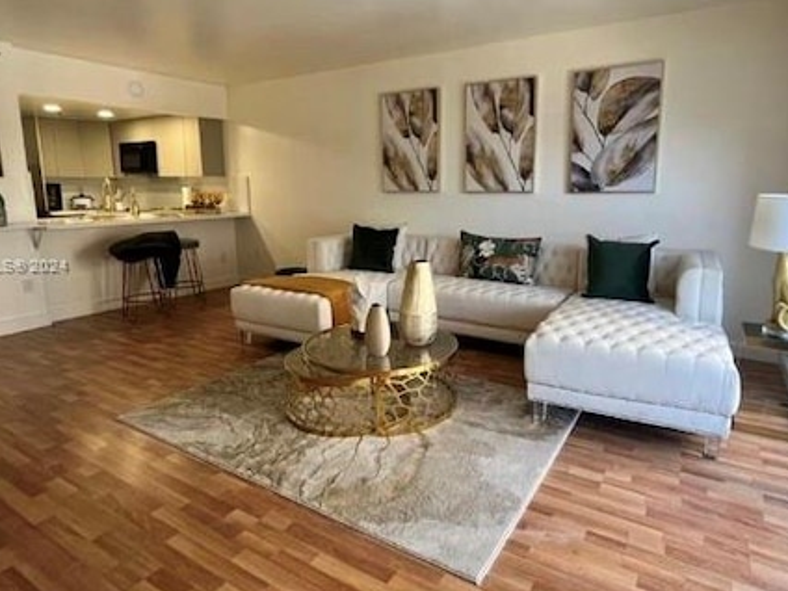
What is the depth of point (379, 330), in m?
2.656
